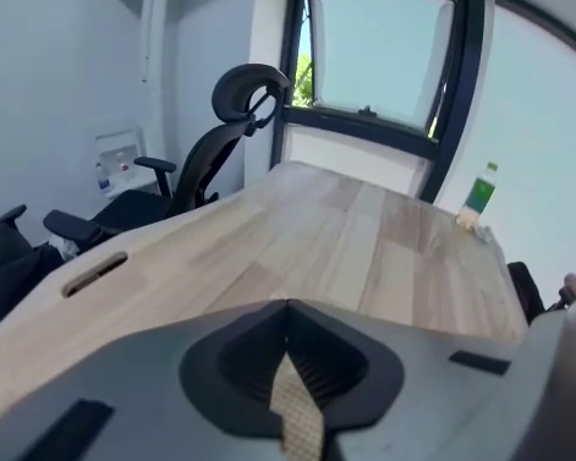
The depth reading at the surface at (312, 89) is 40.3 in.
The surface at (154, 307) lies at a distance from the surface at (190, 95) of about 49.1 in.
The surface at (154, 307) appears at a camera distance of 7.2 in.
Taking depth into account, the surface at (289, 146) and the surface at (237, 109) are 29.8 in apart.
